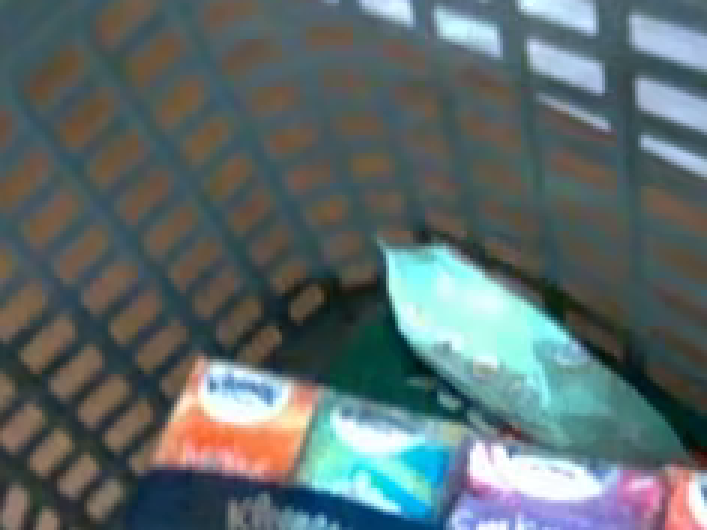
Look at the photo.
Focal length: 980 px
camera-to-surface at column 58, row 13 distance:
0.332 m
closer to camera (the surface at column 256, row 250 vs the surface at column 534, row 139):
The surface at column 534, row 139
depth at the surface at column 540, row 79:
0.315 m
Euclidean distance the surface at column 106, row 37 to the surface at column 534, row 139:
0.154 m
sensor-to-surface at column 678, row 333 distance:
0.359 m
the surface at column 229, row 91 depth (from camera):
0.391 m
